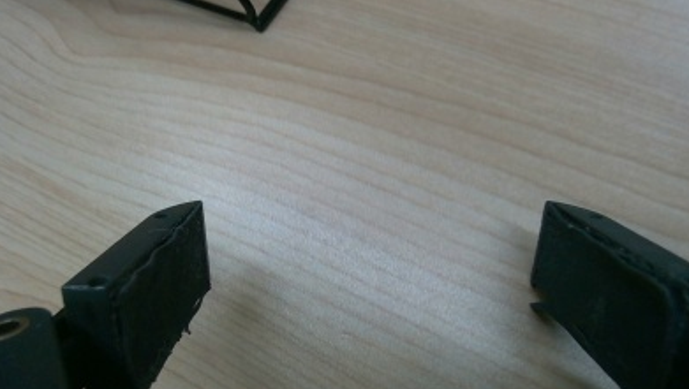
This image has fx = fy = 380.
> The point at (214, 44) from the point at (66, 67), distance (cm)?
6.2 cm
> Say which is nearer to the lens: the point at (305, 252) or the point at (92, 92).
the point at (305, 252)
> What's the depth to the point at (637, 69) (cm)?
12.3 cm
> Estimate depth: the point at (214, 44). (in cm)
14.6 cm
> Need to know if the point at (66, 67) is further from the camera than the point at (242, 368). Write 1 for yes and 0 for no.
1
